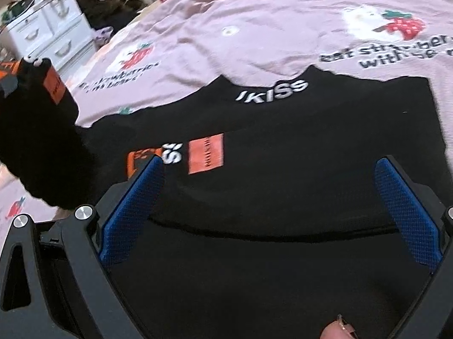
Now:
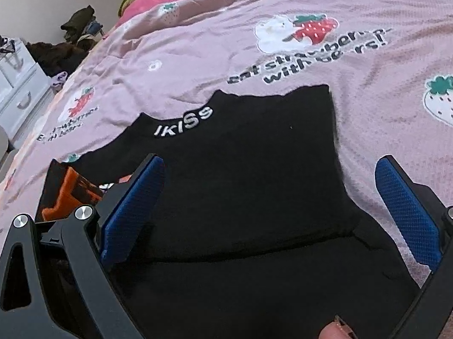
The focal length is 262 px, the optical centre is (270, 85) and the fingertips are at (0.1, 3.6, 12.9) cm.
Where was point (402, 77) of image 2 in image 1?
out of view
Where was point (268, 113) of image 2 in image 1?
[371, 96]
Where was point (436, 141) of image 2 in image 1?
out of view
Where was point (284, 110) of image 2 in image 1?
[386, 96]
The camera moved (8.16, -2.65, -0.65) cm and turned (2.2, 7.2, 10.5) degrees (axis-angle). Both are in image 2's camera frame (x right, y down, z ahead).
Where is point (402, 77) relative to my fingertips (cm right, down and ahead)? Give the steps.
In image 1: out of view, so can't triangulate
Depth by eye: about 27.1 cm
Right of the camera: about 15.1 cm
Down from the camera: about -0.9 cm
From the fingertips = (right, down, depth) - fingertips = (15.1, -0.9, 27.1) - (0.1, 3.6, 12.9) = (15.0, -4.5, 14.2) cm
Between the fingers? no
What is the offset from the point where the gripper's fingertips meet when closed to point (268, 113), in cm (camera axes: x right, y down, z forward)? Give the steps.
In image 1: (371, 96)
Lens distortion: too large to triangulate
Depth by eye: about 28.4 cm
Right of the camera = (x - centre x) * depth / focal length = (268 - 270) * 28.4 / 262 = -0.2 cm
Down from the camera = (y - centre y) * depth / focal length = (113 - 85) * 28.4 / 262 = 3.0 cm
From the fingertips = (right, down, depth) - fingertips = (-0.2, 3.0, 28.4) - (0.1, 3.6, 12.9) = (-0.3, -0.6, 15.5) cm
Between the fingers? no
